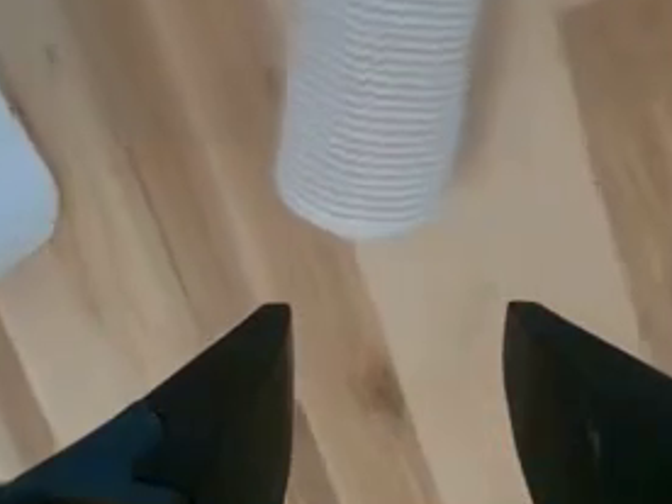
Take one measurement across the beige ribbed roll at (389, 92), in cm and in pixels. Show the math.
Actual span ~ 5.3 cm
Edges: (288, 77), (467, 104)
Apparent span = sqrt((467 - 288)**2 + (104 - 77)**2) = 181 px
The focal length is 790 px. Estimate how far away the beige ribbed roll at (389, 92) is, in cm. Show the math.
Distance from the camera = focal length * actual span / apparent span = 790 * 5.3 / 181 = 23.1 cm
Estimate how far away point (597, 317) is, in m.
0.266
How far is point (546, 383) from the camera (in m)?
0.089
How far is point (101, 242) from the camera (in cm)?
32.1
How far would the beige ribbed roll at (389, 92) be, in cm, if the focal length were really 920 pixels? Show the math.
Distance from the camera = focal length * actual span / apparent span = 920 * 5.3 / 181 = 26.9 cm
